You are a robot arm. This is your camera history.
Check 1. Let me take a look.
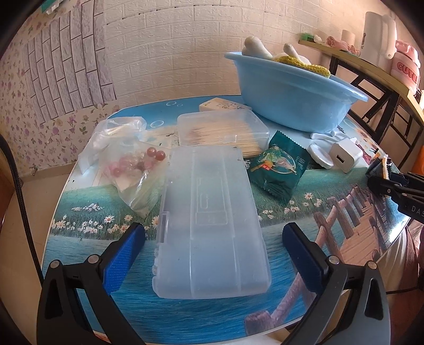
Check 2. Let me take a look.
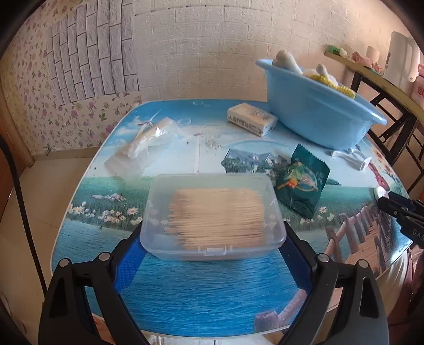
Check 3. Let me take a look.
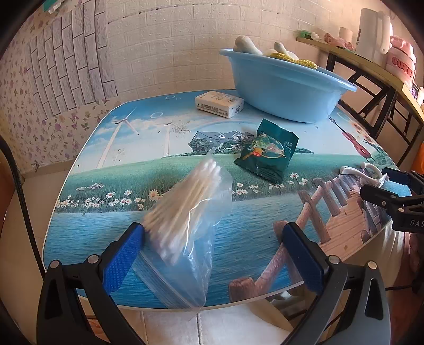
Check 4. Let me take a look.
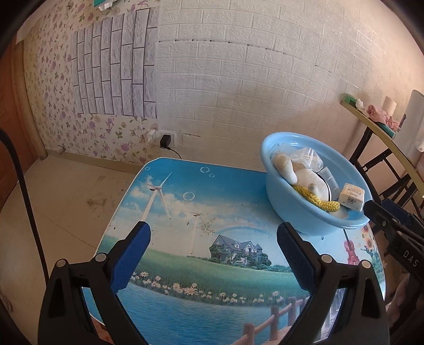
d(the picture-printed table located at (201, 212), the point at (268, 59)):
62.9 cm
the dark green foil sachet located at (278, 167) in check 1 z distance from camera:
14.4 cm
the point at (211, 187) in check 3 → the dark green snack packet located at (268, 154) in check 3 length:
7.8 cm
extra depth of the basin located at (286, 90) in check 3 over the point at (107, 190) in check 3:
3.9 cm
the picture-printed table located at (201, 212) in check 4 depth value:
26.9 cm
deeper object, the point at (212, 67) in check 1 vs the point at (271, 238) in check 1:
the point at (212, 67) in check 1
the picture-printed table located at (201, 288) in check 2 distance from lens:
9.2 cm
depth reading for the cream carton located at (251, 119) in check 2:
20.5 cm
